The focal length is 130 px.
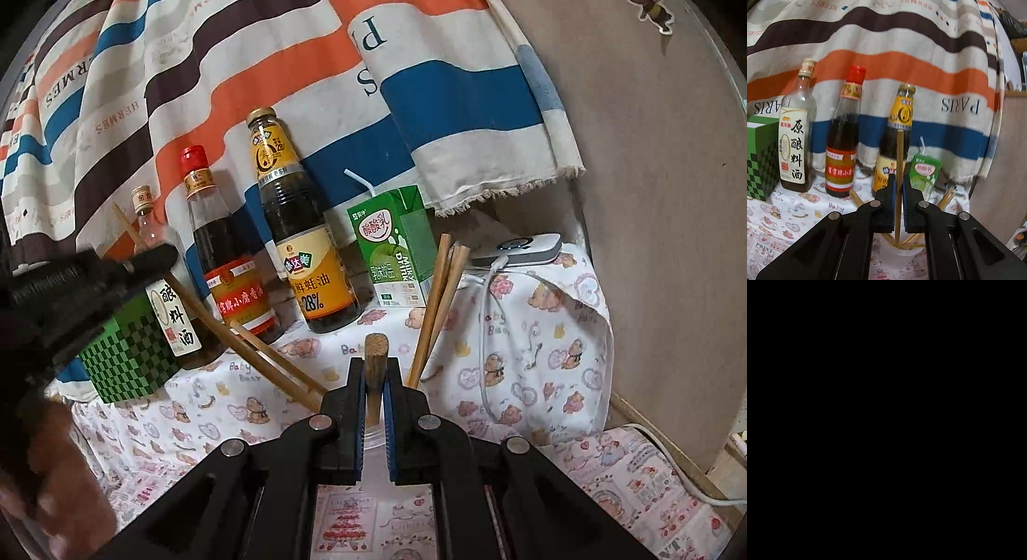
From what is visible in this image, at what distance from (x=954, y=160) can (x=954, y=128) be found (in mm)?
77

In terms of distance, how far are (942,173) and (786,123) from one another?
0.467 m

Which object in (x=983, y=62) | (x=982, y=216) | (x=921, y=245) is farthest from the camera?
(x=982, y=216)

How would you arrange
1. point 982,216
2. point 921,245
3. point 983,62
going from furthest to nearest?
point 982,216, point 983,62, point 921,245

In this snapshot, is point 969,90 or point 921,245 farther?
point 969,90

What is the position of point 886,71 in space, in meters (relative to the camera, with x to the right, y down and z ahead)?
(-0.003, -0.138, 0.242)

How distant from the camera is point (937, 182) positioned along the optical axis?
373 mm

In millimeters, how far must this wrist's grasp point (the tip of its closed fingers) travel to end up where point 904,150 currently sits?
131

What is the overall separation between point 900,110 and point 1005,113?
1.004 feet

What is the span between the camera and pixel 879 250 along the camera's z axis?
0.254m

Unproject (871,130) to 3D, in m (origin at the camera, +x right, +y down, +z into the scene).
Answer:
(-0.031, -0.019, 0.271)

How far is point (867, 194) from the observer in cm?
28.2

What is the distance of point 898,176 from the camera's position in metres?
0.110

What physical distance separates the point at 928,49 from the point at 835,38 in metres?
0.209

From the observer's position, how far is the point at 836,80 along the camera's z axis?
0.223 meters

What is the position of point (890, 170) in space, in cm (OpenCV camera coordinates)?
(0.7, 5.9, 25.1)

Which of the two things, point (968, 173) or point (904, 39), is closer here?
point (904, 39)

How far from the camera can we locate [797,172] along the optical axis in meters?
0.206

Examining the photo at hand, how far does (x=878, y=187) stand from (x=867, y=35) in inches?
13.38

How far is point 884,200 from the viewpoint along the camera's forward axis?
8.6cm

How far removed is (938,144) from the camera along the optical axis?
33.0cm

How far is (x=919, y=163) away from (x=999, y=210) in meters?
0.274

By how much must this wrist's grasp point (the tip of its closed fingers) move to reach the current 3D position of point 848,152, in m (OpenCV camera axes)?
(-0.079, -0.017, 0.105)

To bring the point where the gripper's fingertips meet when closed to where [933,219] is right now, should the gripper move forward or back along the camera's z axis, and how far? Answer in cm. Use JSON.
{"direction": "back", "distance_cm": 6.7}

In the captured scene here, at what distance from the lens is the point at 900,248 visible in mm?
180

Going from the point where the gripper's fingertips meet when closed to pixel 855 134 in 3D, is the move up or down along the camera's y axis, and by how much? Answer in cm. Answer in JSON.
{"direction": "up", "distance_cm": 4.8}
